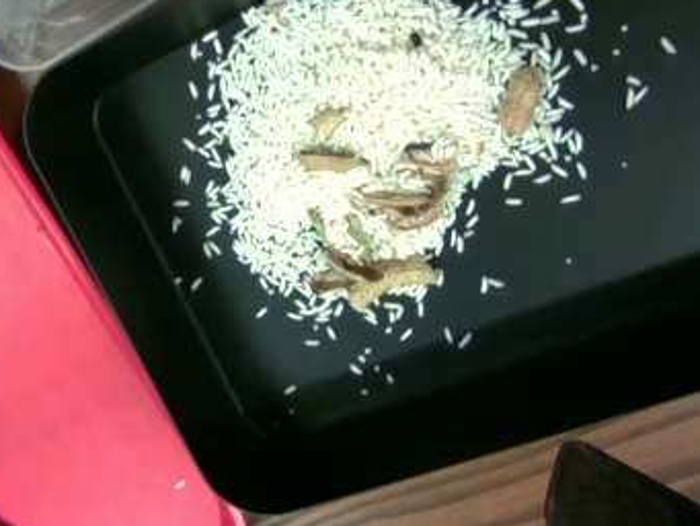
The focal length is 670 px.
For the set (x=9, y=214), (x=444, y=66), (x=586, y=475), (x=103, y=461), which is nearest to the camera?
(x=586, y=475)

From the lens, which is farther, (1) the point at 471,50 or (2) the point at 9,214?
(2) the point at 9,214

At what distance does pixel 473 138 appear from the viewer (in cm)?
24.6

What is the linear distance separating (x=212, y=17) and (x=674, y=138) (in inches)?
6.54

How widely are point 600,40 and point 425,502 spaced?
0.638 ft

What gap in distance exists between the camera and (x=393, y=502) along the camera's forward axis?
0.30 meters

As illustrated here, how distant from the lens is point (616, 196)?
0.843ft

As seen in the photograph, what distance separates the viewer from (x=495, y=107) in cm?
24.5

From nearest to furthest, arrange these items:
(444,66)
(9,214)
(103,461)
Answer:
(444,66), (9,214), (103,461)

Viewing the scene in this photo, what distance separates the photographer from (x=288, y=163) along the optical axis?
251mm

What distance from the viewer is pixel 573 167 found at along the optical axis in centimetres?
25.4

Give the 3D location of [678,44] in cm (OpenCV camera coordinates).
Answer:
(10.8, -7.3, 24.0)

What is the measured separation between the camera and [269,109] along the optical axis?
24.7 centimetres

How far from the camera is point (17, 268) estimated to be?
270mm

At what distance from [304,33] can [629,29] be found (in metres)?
0.11

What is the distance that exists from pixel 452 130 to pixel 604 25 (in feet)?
0.20

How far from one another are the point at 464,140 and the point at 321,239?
2.53 inches

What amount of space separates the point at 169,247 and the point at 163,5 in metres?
0.10

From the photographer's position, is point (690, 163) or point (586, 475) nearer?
point (586, 475)

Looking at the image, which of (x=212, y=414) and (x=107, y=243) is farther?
(x=212, y=414)

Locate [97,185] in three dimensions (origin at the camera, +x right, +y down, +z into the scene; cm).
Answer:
(-9.7, -3.0, 24.4)

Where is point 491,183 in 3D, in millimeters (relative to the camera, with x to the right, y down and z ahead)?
(50, -29, 255)

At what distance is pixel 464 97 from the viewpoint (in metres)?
0.24
